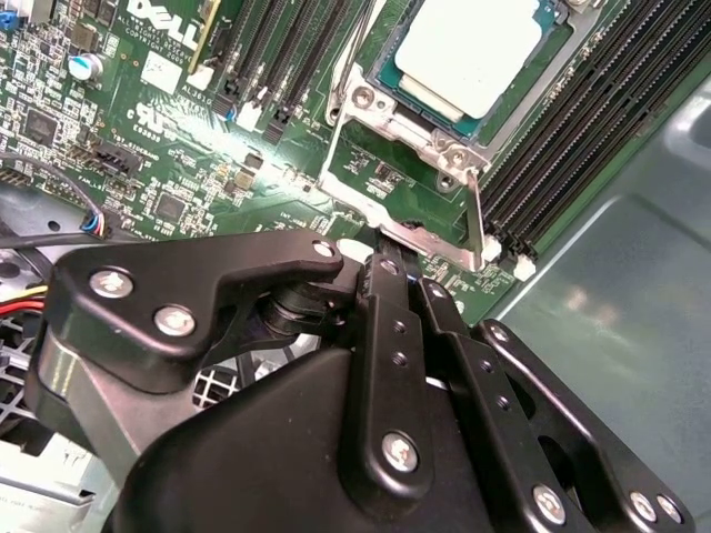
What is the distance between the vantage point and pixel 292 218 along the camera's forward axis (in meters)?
0.202

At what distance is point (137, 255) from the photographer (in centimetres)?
8.0

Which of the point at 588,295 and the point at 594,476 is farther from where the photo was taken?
the point at 588,295

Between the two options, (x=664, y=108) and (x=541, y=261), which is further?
(x=541, y=261)

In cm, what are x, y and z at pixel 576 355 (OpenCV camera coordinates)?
(8.8, 3.6, 17.3)

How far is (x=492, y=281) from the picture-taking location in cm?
22.1

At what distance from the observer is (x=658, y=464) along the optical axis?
0.128 meters

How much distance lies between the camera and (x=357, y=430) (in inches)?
2.59

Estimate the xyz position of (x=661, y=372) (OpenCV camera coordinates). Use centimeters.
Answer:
(9.9, 3.5, 14.0)

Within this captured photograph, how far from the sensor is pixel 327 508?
5.8 centimetres

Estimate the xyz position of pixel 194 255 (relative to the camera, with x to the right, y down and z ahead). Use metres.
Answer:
(-0.032, -0.002, 0.088)

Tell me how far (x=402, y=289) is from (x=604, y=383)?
92 millimetres

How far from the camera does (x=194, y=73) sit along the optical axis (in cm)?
15.1

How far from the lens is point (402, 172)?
19.1 centimetres

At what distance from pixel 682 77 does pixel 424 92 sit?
4.08 inches

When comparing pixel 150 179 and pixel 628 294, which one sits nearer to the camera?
pixel 628 294

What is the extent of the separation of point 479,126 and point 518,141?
0.021 m

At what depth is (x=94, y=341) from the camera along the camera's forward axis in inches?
2.63

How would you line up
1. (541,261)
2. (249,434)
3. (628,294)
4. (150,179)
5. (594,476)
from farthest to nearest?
(541,261) → (150,179) → (628,294) → (594,476) → (249,434)

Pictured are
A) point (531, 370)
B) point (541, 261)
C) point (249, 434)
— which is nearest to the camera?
point (249, 434)

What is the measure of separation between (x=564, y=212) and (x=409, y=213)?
2.79 inches

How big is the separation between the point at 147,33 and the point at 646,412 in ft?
0.713

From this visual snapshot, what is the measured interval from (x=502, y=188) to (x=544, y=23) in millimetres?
64
